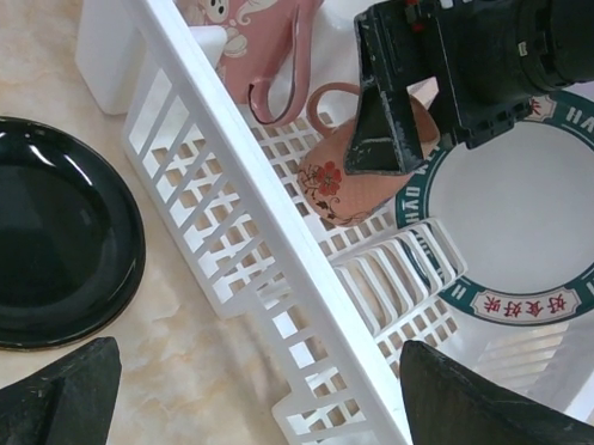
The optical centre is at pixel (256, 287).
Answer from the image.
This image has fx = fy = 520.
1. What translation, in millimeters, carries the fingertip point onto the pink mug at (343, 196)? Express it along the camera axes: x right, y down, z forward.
[73, -94, 280]
